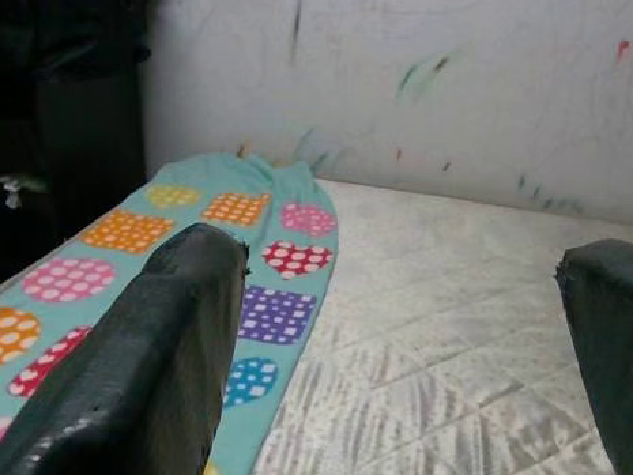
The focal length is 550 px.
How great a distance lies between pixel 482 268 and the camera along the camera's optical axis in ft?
3.376

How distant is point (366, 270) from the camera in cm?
100.2

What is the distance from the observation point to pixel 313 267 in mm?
992

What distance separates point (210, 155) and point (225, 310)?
136.6 cm

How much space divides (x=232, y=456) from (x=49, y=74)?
32.21 inches

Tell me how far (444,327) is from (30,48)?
2.916 ft

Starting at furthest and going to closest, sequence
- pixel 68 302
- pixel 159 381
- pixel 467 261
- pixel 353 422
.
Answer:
pixel 467 261 → pixel 68 302 → pixel 353 422 → pixel 159 381

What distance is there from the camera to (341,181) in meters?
1.404

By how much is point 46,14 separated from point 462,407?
3.216 feet

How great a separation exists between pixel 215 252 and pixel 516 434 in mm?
669

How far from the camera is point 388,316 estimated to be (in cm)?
87.2

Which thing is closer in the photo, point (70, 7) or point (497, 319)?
point (497, 319)

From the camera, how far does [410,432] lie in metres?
0.656

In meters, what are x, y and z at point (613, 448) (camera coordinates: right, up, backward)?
(0.046, -0.033, -0.083)

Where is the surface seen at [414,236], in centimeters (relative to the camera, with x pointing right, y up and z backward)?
(20.3, 0.3, -113.9)

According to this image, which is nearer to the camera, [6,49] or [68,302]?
[68,302]

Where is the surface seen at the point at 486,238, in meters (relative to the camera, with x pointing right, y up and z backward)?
(0.361, -0.003, -1.155)

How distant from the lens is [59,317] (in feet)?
2.707

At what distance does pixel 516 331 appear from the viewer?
85.6 centimetres

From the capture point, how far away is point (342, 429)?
0.657 m

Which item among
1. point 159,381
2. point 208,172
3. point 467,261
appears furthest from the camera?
point 208,172

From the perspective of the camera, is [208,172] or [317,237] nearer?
[317,237]

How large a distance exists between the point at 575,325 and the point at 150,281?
74 millimetres
